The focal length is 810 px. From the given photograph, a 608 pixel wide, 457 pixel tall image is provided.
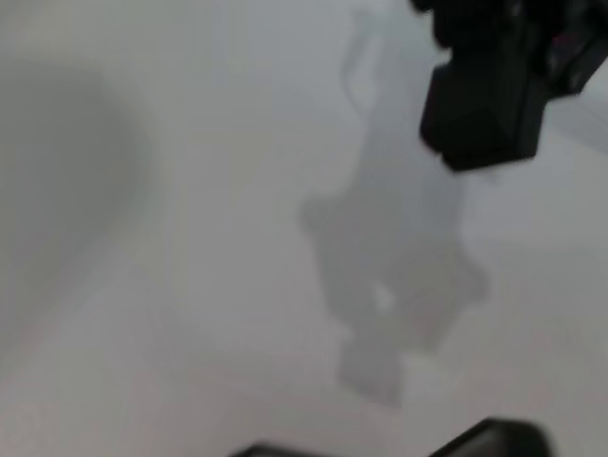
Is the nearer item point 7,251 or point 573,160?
point 7,251

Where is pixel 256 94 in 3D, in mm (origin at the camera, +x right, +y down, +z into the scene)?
(-22, -61, 368)

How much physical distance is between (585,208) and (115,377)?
0.905ft

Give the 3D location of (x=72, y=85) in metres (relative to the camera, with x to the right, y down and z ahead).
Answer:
(-0.093, -0.058, 0.324)

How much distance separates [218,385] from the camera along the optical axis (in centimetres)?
29.3

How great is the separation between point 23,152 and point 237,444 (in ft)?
0.44

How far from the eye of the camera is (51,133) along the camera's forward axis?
0.31 m

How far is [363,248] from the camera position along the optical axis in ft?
1.17

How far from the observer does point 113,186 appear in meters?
0.31

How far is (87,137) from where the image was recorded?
316 mm

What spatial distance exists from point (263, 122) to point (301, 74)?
40mm

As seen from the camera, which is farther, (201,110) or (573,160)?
(573,160)

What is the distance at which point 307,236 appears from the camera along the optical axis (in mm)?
346

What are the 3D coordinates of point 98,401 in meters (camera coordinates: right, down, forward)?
(-0.068, 0.057, 0.270)

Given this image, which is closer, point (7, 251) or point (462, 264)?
point (7, 251)

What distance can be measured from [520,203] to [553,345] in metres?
0.08

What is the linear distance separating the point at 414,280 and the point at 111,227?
5.37 inches

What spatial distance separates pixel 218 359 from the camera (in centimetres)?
29.8

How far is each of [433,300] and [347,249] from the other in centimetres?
4.5

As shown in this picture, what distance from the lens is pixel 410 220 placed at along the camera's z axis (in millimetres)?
378

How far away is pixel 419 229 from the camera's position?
378 millimetres
